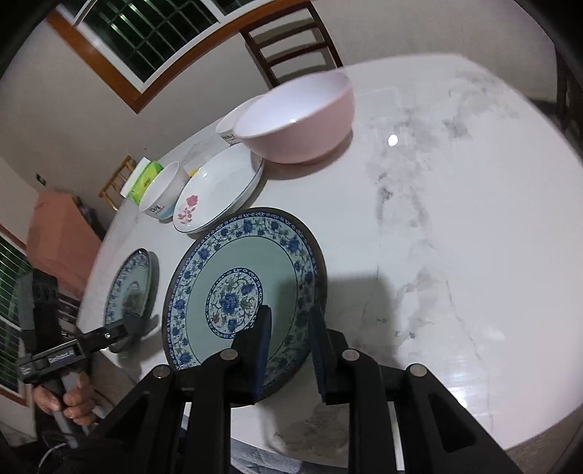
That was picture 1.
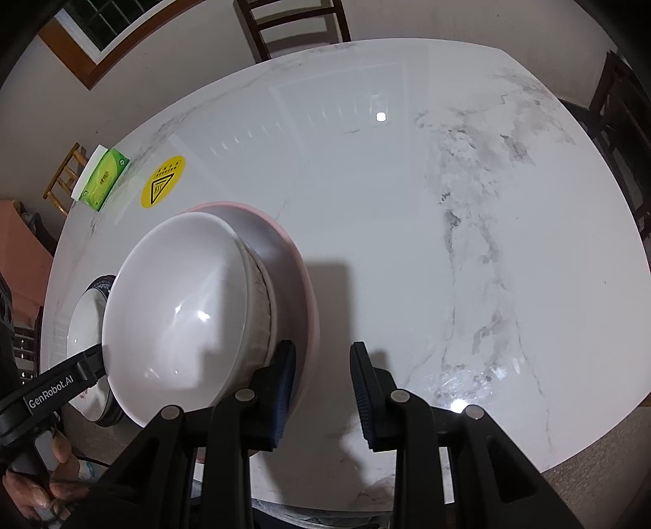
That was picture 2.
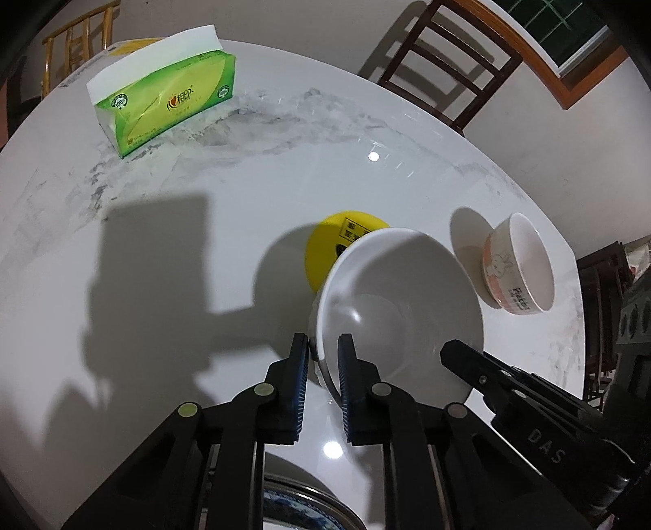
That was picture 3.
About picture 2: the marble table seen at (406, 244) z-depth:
18.6cm
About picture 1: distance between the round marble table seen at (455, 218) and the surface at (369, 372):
15.7cm
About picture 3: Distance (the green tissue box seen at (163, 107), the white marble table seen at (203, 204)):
10.3cm
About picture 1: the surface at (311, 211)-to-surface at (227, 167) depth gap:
11.9cm
